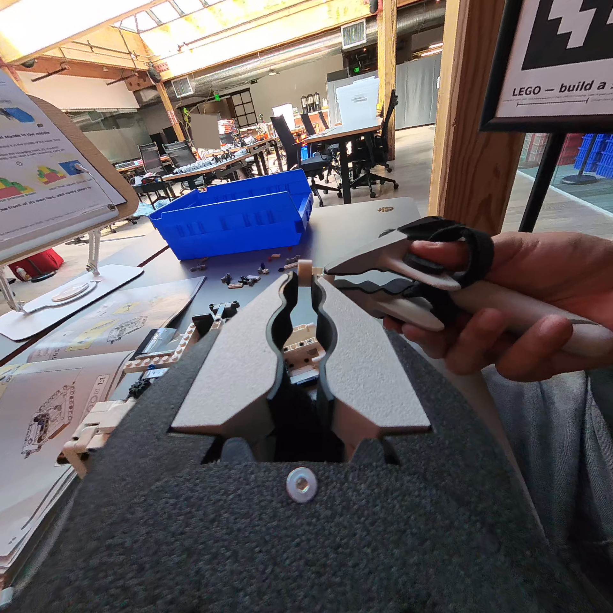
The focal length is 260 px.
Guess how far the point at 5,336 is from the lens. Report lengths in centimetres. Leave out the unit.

41.8

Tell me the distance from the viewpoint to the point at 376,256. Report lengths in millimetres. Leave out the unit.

163

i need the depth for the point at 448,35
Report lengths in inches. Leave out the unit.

24.1

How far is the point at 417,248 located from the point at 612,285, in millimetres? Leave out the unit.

113

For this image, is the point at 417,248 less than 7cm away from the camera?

nope

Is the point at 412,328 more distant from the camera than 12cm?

yep

